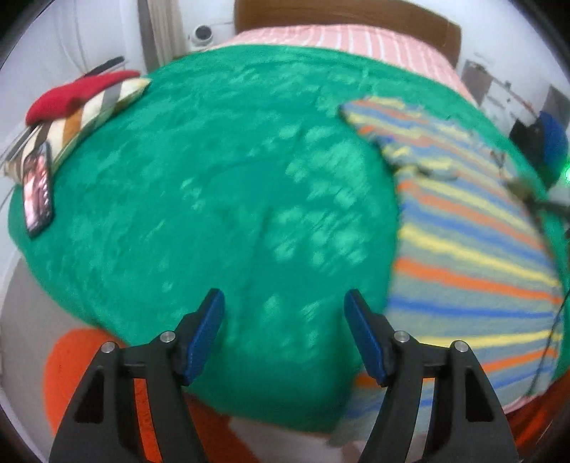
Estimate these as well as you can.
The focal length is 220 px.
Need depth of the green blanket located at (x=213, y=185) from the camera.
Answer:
198 mm
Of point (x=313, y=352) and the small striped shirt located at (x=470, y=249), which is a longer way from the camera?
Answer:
The small striped shirt located at (x=470, y=249)
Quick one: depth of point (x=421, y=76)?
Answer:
669 mm
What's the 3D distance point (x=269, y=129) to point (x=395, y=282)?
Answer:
227 mm
